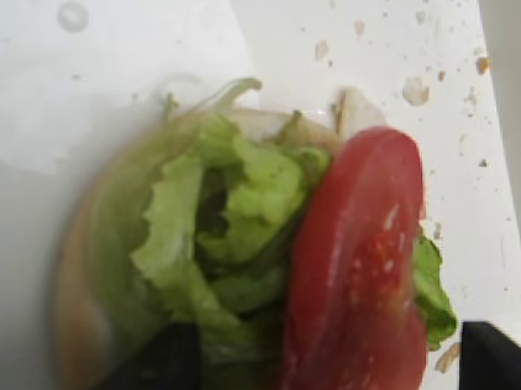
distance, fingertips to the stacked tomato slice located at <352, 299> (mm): 14
